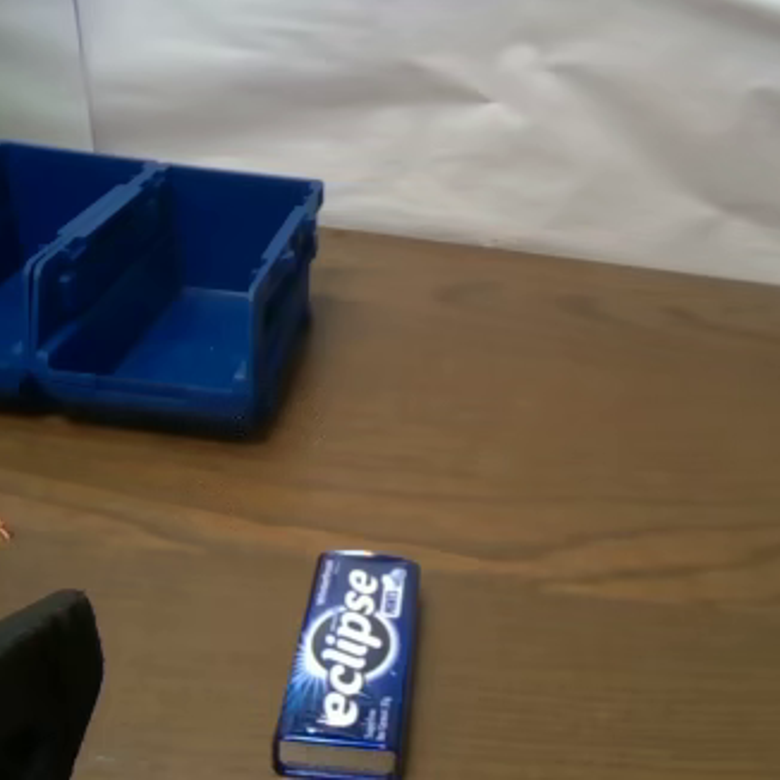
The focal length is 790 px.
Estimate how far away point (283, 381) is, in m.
0.429
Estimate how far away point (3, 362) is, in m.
0.349
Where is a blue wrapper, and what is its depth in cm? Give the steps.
Position in the image: (343, 718)
Opposite edges: (295, 660), (409, 673)
Apparent size = sqrt((409 - 295)**2 + (673 - 660)**2) = 115 px
True size ~ 3.7 cm
Distance from the camera = focal length * true size / apparent size = 790 * 3.7 / 115 = 25.4 cm
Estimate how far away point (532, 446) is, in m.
0.407
